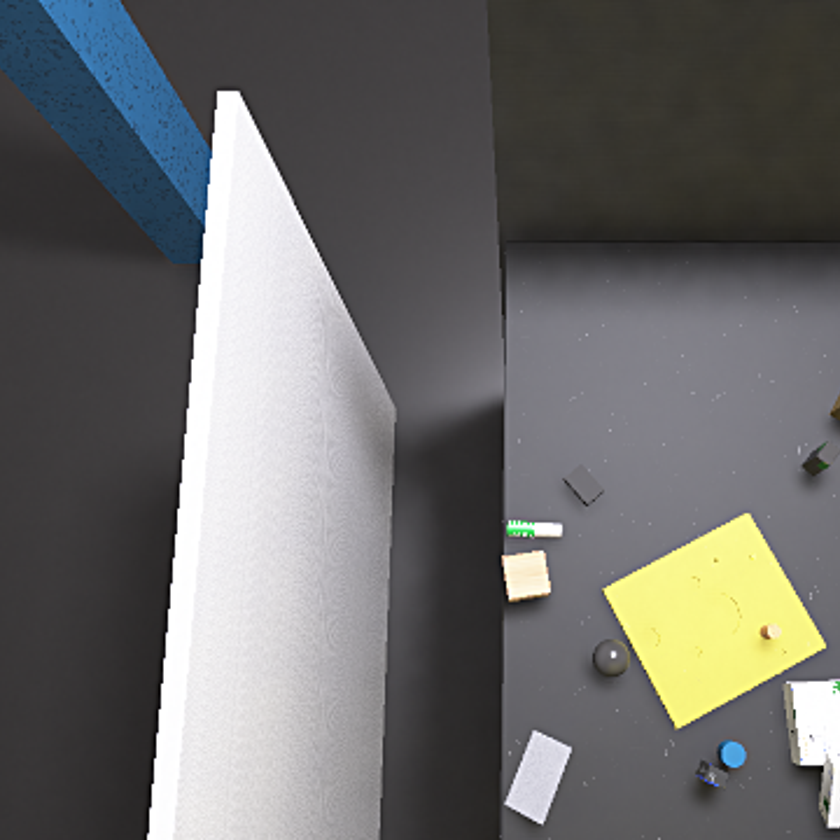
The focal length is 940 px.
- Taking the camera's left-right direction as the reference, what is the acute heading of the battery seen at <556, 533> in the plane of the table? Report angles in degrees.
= 4
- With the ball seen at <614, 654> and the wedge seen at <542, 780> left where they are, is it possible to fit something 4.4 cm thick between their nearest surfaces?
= Yes.
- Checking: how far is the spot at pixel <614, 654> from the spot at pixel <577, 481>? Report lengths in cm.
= 20.9
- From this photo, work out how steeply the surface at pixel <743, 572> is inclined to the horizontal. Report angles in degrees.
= 1
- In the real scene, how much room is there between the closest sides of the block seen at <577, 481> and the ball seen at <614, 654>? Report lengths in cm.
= 16.0
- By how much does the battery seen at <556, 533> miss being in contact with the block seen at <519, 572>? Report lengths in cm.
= 1.9
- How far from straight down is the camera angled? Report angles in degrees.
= 15
